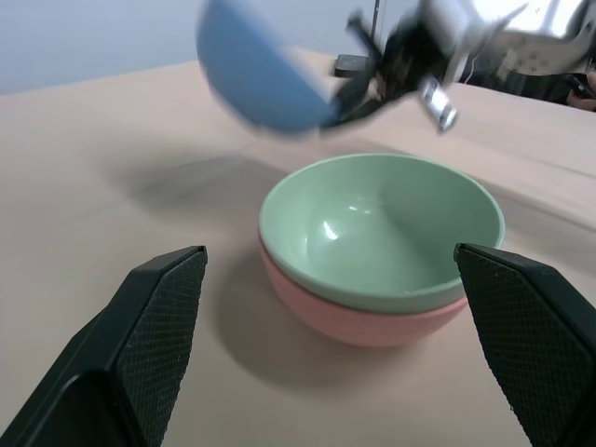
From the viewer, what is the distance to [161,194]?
1.142ft

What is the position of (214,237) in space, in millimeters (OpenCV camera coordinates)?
(-66, 10, 291)

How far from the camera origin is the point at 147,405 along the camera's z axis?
64mm

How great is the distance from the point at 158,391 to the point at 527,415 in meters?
0.071

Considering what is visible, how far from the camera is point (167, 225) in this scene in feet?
1.011

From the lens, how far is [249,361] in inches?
7.90

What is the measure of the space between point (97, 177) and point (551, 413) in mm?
405

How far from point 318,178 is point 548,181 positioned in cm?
30.4

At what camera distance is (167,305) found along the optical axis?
0.241 ft

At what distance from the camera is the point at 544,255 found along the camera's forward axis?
0.295 m

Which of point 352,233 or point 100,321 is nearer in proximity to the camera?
point 100,321

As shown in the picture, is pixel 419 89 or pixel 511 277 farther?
pixel 419 89

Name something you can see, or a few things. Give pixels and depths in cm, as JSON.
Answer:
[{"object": "pink bowl", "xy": [358, 319], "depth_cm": 17.0}]

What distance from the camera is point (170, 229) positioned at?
30.3 centimetres

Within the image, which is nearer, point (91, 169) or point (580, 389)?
point (580, 389)

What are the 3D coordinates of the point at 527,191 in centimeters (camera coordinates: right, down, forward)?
(24.3, -3.6, 38.5)

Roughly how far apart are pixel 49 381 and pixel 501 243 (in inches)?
7.61

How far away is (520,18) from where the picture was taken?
27.1 cm
